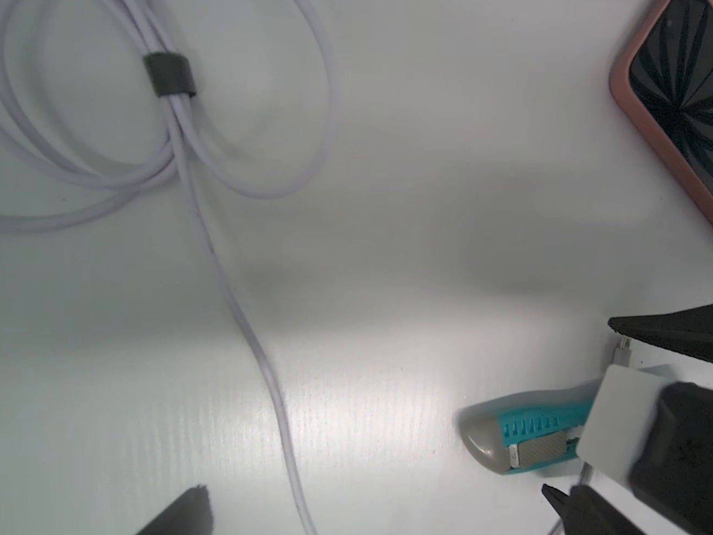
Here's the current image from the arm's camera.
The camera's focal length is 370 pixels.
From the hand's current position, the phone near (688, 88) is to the right.
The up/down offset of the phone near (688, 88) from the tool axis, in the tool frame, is 0.09 metres up.
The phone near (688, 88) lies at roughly 0.21 metres from the camera.
